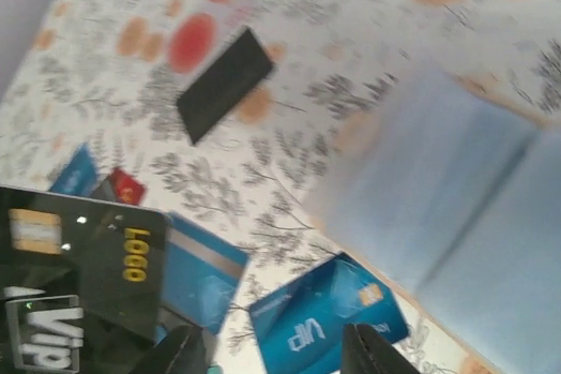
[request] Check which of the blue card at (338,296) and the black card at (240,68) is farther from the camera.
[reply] The black card
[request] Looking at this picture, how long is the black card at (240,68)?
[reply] 8.2 cm
